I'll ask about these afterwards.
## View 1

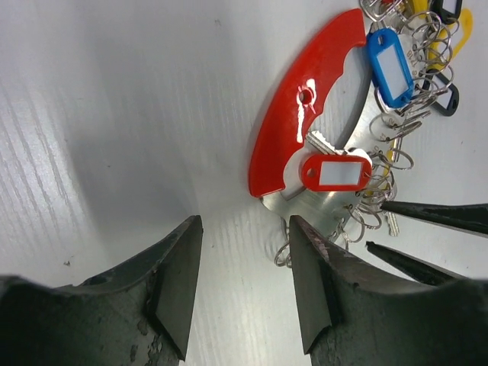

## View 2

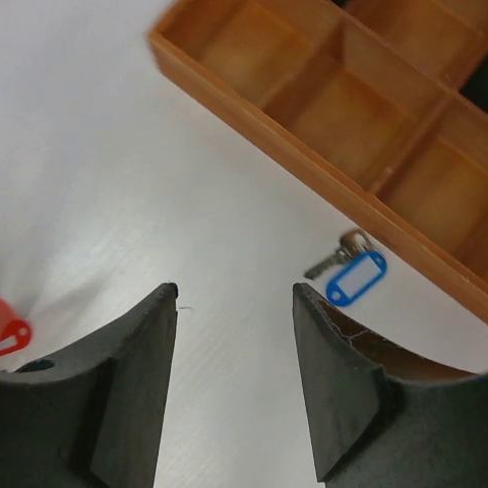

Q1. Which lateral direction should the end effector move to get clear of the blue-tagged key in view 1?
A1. left

